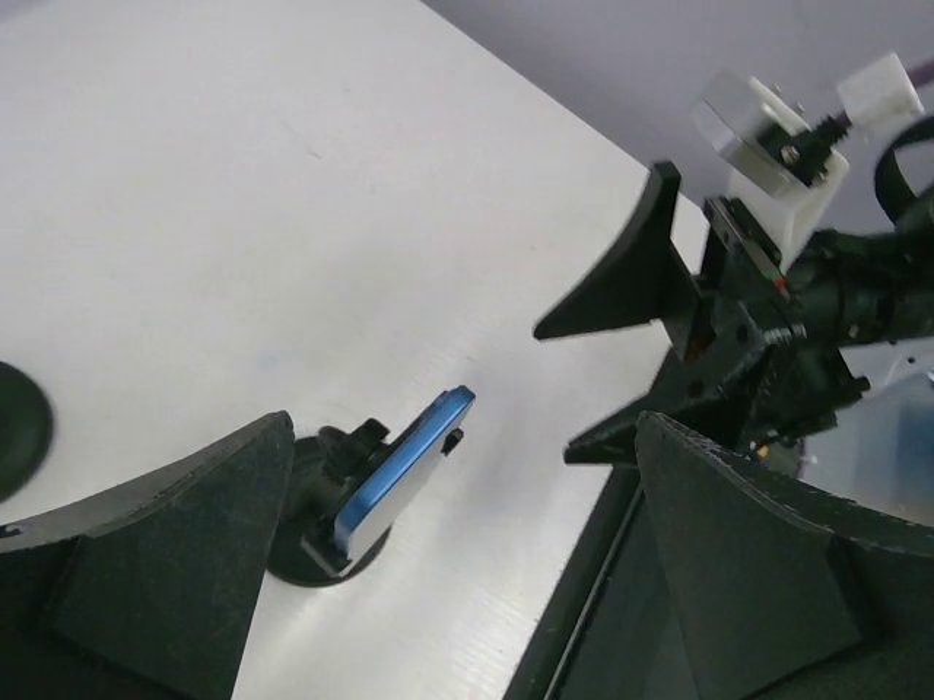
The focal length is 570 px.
Question: How far from the tips of my gripper is the black round-based phone stand located at <24, 404>? Roughly is fine.
Answer: Approximately 39 centimeters.

Question: What forward distance along the approach axis separates the fingertips from the blue phone located at <432, 436>? Roughly is fine.
Answer: Approximately 4 centimeters.

Question: If the gripper were to line up with the blue phone located at <432, 436>, would it shift left or right?
Answer: Left.

